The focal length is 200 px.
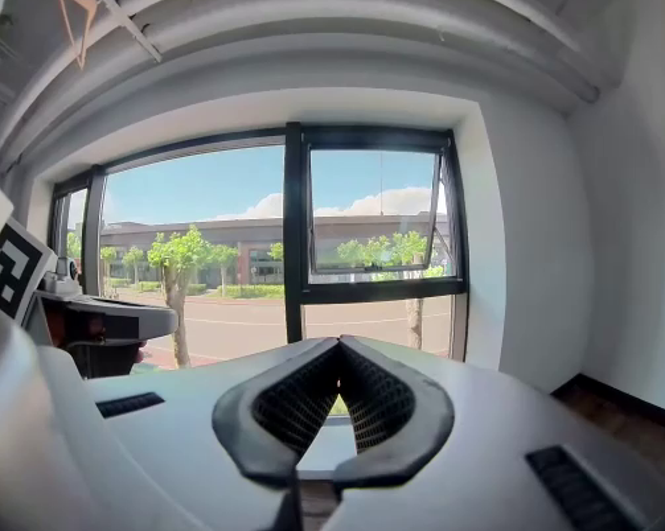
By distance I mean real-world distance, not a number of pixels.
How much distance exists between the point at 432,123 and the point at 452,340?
4.183ft

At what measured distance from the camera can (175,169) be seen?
0.994m

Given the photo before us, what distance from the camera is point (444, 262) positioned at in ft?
3.401

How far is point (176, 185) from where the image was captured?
1002 mm

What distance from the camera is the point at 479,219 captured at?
2.690 feet

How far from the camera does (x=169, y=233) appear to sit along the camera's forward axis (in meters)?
1.025

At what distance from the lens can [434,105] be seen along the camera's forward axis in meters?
0.704

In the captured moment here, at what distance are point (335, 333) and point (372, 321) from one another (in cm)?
21.2

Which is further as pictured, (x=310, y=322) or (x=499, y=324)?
(x=310, y=322)

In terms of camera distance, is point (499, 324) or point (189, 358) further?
point (189, 358)

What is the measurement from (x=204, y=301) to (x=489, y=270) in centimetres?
149.2

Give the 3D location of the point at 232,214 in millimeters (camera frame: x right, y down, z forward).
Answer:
(-555, -268, 1015)

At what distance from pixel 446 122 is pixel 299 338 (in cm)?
138.4

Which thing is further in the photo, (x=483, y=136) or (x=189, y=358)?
(x=189, y=358)

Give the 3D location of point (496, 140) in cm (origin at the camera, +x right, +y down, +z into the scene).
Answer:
(76.1, -55.9, 64.7)

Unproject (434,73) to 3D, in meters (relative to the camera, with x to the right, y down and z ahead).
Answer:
(0.481, -0.901, 0.623)

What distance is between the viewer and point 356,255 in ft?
3.396

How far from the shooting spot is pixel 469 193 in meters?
0.859

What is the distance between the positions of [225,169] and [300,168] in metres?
0.472

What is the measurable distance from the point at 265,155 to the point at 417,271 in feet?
3.502

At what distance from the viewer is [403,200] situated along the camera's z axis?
3.395 feet
